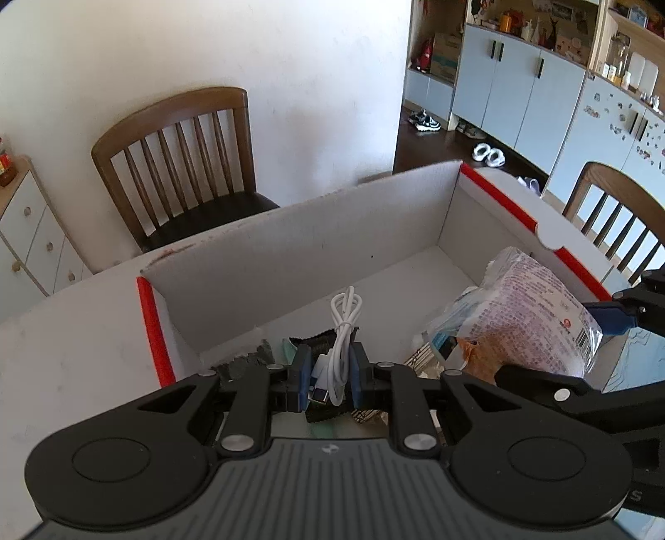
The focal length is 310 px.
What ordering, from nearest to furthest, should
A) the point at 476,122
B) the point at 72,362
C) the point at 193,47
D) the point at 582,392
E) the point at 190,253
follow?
the point at 582,392 → the point at 190,253 → the point at 72,362 → the point at 193,47 → the point at 476,122

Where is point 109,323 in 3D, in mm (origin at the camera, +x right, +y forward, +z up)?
(-228, 263, -49)

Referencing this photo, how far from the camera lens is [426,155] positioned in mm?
1991

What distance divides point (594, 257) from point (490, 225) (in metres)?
0.263

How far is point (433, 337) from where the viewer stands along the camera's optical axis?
0.190 meters

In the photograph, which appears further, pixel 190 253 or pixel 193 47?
pixel 193 47

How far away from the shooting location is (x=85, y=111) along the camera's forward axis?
0.558 metres

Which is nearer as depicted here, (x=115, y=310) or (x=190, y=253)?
(x=190, y=253)

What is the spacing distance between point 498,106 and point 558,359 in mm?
2310

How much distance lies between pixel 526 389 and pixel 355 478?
10.7cm

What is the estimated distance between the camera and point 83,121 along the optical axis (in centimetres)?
57.2

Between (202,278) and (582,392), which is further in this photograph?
(202,278)

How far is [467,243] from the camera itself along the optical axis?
0.287 metres

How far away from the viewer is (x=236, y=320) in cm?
24.3

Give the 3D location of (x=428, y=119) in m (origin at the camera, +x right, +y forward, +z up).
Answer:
(0.824, 2.235, 1.289)

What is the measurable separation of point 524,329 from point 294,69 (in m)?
0.951

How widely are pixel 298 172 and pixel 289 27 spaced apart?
52.9 cm

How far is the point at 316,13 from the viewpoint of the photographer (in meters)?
0.668

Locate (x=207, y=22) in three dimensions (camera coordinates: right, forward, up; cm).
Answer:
(-31.8, 56.6, 66.8)

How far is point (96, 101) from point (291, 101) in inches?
23.59

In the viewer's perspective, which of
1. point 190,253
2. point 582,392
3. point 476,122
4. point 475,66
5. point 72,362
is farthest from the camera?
point 476,122

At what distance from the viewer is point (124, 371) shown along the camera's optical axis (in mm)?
232

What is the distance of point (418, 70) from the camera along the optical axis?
221.8 centimetres
